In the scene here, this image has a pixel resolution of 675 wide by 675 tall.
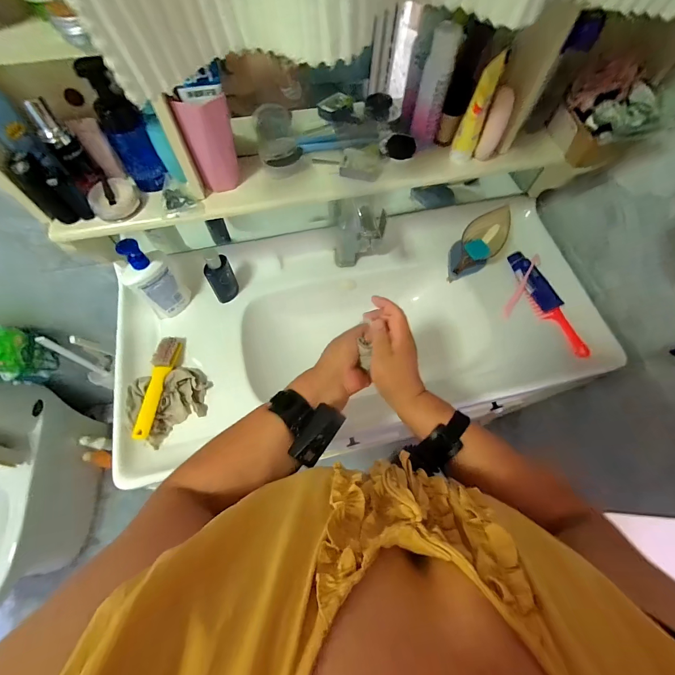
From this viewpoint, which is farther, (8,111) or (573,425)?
(573,425)

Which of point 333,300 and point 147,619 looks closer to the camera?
point 147,619

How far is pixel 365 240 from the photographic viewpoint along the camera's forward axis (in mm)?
729

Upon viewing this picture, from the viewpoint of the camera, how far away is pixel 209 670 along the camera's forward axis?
0.442 ft

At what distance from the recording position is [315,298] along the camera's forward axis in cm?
81.5

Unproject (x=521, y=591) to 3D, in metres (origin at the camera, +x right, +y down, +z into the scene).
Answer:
(0.105, 0.145, 0.184)

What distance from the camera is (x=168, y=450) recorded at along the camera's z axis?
1.987 ft

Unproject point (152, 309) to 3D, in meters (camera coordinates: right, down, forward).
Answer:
(-0.404, -0.060, 0.703)

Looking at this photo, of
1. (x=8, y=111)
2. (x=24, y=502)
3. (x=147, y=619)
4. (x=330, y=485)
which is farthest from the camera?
(x=24, y=502)

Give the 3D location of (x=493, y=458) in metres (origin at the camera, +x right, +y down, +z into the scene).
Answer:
(0.177, 0.137, 0.366)

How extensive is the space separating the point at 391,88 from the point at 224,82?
42.8cm

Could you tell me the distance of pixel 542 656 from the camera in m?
0.154

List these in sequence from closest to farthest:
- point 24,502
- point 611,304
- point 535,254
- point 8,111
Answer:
point 8,111
point 611,304
point 535,254
point 24,502

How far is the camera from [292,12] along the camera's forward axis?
264mm

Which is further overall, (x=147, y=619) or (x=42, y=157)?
(x=42, y=157)

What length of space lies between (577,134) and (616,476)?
0.941 metres

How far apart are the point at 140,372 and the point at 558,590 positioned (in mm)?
699

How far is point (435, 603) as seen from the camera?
0.188m

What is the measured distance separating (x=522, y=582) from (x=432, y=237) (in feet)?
2.446

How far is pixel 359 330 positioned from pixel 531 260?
592 millimetres

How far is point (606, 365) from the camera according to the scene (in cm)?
65.2

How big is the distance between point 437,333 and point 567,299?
298 millimetres

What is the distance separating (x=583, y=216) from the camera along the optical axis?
0.732 metres
